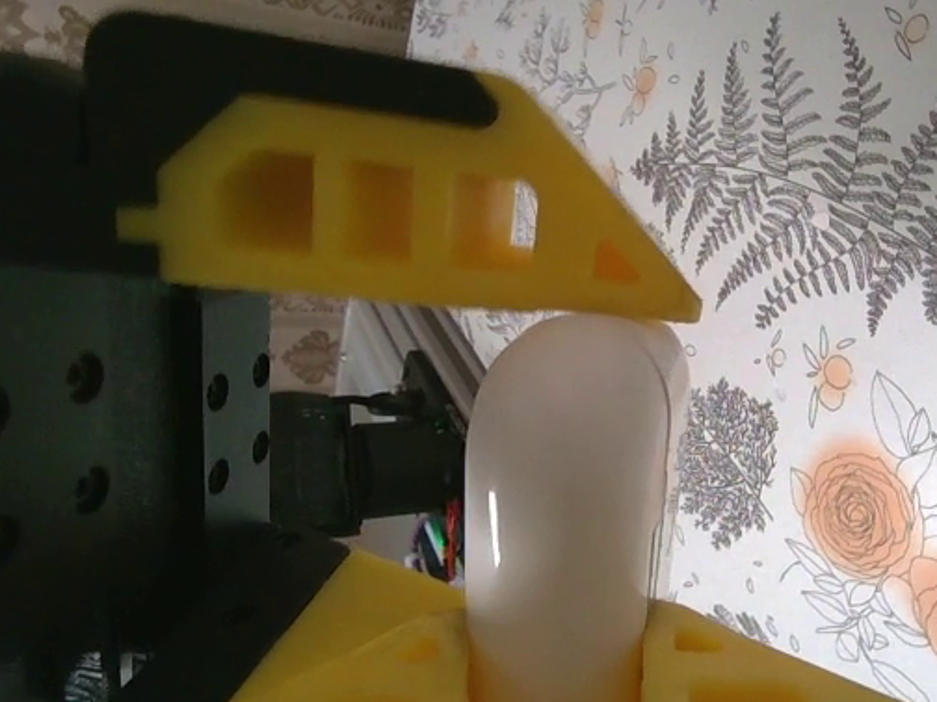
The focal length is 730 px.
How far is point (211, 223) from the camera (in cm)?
7.4
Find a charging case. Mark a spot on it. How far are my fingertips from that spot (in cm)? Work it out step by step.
Where the fingertips would meet: at (551, 647), depth ≈ 9.3 cm
Charging case: at (566, 558), depth ≈ 7.5 cm
Ahead = object depth - fingertip depth = 7.5 - 9.3 = -1.8 cm
Right of the fingertips ≈ 0.1 cm
Down from the fingertips ≈ -1.6 cm
Straight-line distance = √(ahead² + right² + down²) = √((-1.8)² + 0.1² + (-1.6)²) = 2.4 cm
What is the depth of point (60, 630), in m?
0.099
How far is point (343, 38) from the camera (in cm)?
61.9
